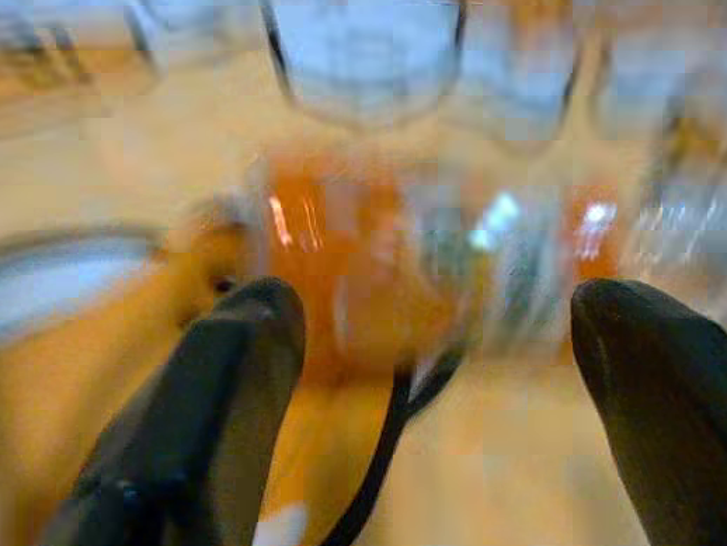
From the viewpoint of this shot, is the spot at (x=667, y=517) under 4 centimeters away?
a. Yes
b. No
b
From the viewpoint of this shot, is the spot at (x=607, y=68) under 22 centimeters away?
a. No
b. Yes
a
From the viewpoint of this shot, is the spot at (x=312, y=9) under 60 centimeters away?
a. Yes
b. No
a
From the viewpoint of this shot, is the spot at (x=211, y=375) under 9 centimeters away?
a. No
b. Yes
b
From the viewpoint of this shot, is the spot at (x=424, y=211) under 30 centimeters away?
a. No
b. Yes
b
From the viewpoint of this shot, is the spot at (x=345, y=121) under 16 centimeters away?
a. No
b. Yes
a
